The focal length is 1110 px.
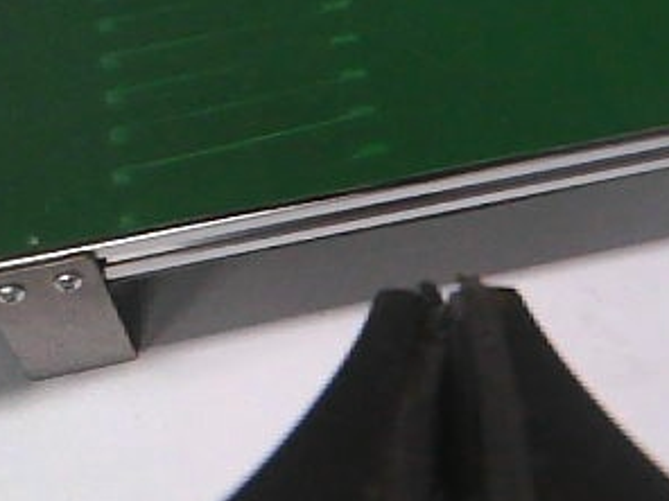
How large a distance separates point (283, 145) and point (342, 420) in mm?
251

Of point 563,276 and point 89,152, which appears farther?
point 563,276

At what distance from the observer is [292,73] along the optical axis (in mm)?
350

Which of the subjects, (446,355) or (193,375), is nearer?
(446,355)

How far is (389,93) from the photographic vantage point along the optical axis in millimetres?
344

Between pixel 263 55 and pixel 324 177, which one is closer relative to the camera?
pixel 324 177

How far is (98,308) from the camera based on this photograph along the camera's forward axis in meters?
0.346

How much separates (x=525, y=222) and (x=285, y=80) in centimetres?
10.8

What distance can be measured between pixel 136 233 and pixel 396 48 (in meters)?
0.100

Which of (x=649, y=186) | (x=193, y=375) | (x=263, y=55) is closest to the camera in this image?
(x=263, y=55)

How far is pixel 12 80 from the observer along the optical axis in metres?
0.354

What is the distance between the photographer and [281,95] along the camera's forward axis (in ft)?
1.134

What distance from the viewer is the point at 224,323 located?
0.387 metres

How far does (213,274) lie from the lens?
39.6cm

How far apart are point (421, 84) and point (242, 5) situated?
6.7 centimetres

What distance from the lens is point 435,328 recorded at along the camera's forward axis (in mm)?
109

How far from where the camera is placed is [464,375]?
10.1cm

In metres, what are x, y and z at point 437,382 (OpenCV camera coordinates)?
(0.009, 0.012, 0.103)

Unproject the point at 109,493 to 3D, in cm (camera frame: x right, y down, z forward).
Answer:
(-6.8, 7.3, 36.2)

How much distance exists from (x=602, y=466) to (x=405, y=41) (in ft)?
0.935

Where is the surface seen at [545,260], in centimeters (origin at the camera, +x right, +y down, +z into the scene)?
(7.5, 0.4, 39.2)

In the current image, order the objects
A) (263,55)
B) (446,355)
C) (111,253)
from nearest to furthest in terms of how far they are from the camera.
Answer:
1. (446,355)
2. (111,253)
3. (263,55)

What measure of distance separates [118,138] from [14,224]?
0.038m
